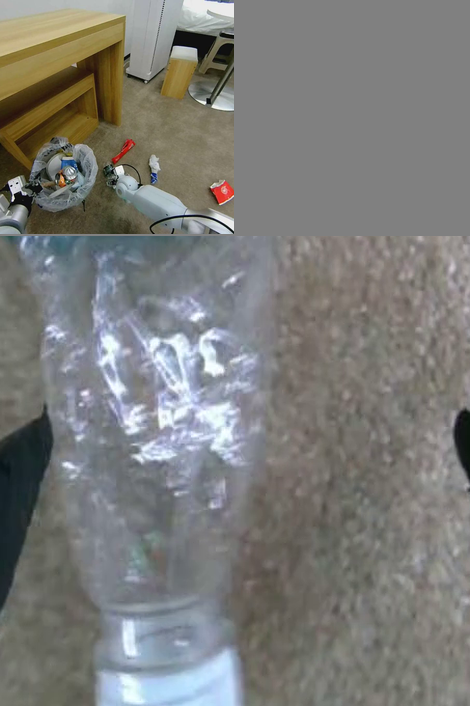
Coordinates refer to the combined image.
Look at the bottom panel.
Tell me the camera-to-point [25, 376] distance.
11.3 cm
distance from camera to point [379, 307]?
12.7 cm
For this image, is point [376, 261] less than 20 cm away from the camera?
yes
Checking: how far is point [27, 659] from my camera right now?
12.2 cm
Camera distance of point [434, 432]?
13.1 cm
